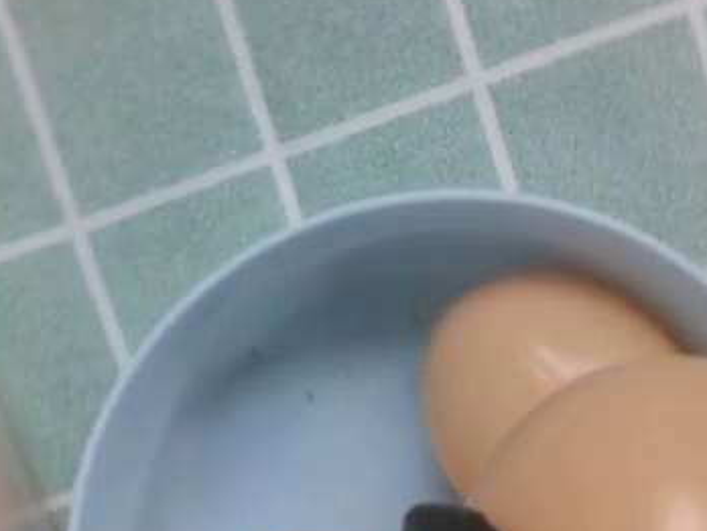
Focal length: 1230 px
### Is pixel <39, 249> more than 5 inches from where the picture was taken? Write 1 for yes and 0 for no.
1

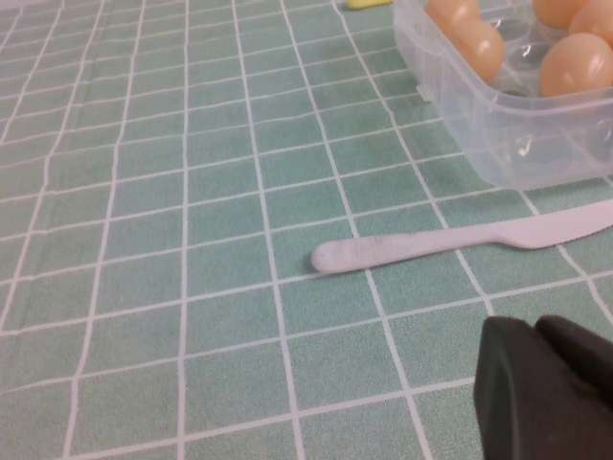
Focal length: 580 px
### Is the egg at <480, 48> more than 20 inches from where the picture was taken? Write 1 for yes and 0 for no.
0

